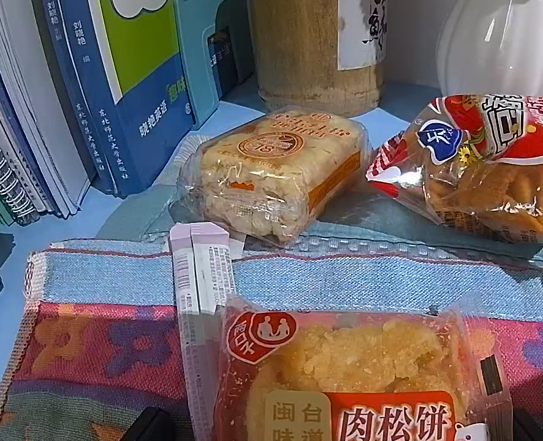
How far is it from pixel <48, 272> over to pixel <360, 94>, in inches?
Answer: That's roughly 8.1 in.
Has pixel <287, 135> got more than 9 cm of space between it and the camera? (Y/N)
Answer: Y
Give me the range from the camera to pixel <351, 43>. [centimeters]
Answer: Estimated at 21.1 cm.
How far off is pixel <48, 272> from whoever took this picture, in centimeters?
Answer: It's 13.3 cm away.
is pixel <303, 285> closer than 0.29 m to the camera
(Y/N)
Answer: Y
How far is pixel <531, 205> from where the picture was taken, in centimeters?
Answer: Looks like 10.8 cm.
